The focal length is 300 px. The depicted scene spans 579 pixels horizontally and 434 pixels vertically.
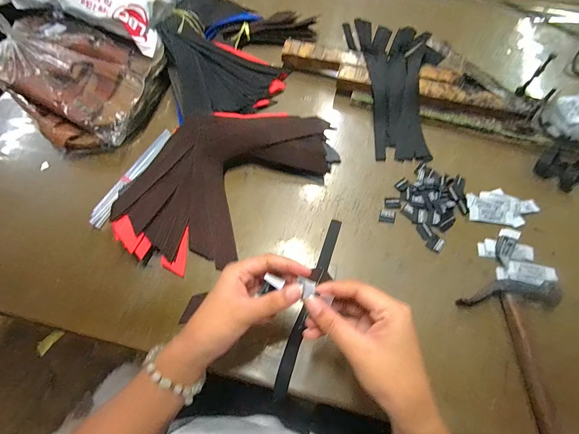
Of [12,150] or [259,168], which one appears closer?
[259,168]

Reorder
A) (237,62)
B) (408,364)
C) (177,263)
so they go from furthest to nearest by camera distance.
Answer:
(237,62), (177,263), (408,364)

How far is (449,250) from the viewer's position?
436 mm

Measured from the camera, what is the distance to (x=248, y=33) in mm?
614

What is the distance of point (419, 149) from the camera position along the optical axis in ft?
1.663

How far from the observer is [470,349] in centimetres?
38.2

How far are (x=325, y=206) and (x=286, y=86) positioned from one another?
0.851ft

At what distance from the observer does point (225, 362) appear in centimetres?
39.3

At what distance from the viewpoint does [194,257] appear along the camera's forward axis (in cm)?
43.9

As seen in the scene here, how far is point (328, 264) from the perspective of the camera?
0.430 meters

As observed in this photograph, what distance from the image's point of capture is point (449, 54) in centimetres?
54.7

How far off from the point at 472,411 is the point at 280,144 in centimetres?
43.2

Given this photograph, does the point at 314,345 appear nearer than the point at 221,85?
Yes

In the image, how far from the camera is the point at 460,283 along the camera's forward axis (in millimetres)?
415

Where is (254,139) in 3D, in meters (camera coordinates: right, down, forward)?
(-0.055, -0.121, 0.470)

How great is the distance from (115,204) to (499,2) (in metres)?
0.925

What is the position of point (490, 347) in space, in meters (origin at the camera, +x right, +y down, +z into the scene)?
(0.252, 0.164, 0.379)

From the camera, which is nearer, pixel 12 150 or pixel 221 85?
pixel 221 85

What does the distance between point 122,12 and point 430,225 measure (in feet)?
1.924

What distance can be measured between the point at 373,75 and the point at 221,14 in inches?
13.73

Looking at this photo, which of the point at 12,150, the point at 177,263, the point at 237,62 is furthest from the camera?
the point at 12,150

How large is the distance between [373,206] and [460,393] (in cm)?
26.2

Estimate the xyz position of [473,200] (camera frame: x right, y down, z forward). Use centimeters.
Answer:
(28.1, -2.6, 46.1)
